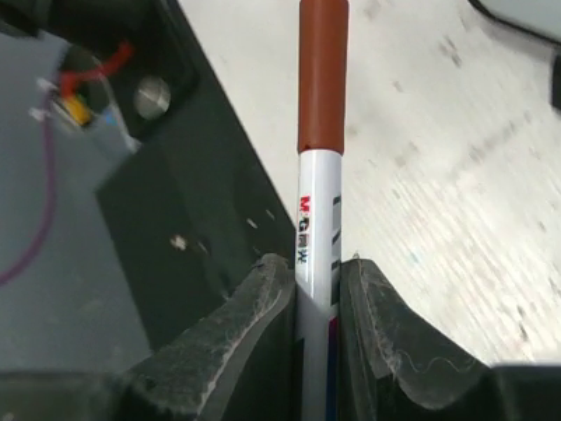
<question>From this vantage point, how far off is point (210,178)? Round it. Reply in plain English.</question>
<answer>I'd say 39 centimeters.</answer>
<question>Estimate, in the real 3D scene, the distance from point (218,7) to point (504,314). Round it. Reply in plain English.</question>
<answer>~28 centimeters</answer>
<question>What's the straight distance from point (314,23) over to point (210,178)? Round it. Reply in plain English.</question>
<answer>About 25 centimeters, straight-line.</answer>
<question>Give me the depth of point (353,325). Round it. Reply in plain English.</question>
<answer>Point (353,325) sits about 10 centimeters away.</answer>
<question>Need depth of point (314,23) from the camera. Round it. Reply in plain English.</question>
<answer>15 centimeters from the camera.</answer>
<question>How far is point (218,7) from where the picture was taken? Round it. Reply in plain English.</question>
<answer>Depth: 41 centimeters.</answer>
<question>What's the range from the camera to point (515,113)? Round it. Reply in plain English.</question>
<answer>Somewhere near 28 centimeters.</answer>
